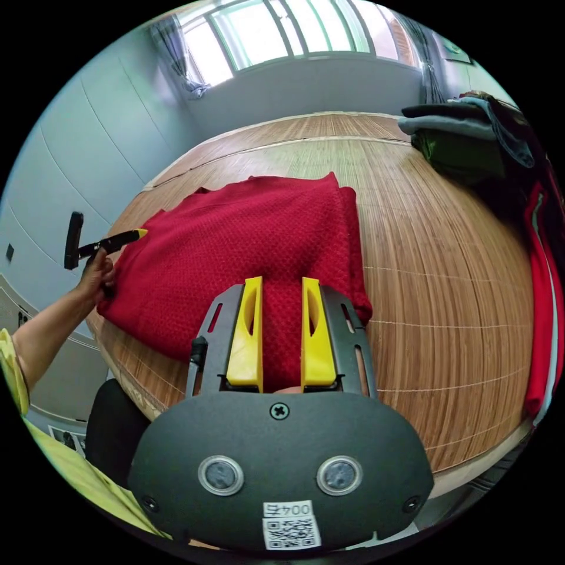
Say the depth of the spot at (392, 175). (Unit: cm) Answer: 30.0 centimetres or so.
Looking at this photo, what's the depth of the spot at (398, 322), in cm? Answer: Roughly 16.7 centimetres from the viewpoint.
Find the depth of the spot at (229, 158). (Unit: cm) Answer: Roughly 57.6 centimetres from the viewpoint.
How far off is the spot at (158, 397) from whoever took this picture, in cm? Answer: Estimated at 18.4 centimetres.
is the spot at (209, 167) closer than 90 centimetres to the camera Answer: Yes.
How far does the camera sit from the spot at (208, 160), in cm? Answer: I'd estimate 67.8 centimetres.
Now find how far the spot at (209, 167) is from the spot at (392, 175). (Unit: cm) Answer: Roughly 73.3 centimetres in a straight line.
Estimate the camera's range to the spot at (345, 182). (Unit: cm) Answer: It's roughly 31.2 centimetres from the lens.
